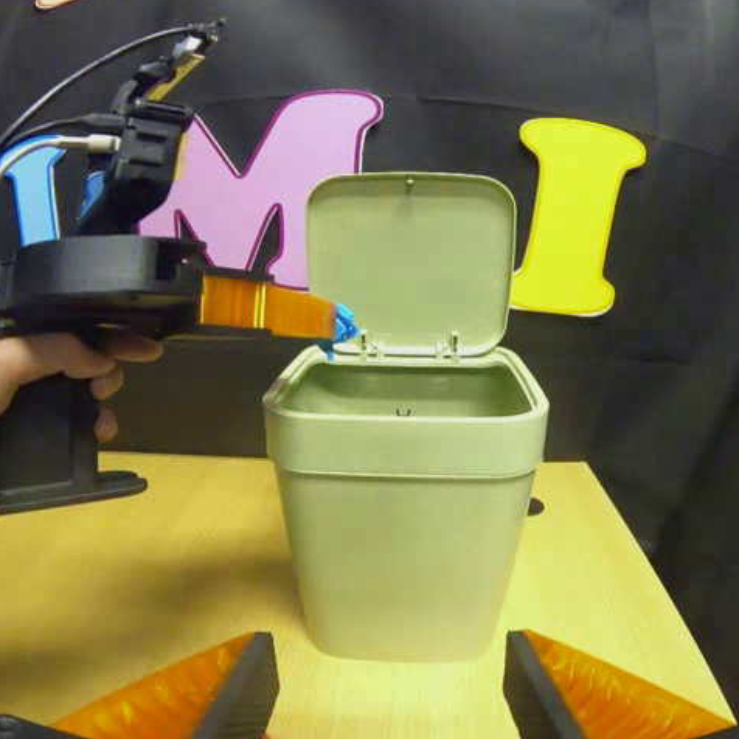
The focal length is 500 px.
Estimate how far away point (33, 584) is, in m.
0.467
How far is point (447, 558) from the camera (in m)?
0.349
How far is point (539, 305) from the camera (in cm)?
61.2
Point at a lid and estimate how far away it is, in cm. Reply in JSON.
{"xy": [409, 232], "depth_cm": 42.1}
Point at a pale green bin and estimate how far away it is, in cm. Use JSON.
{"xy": [415, 545], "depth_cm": 34.6}
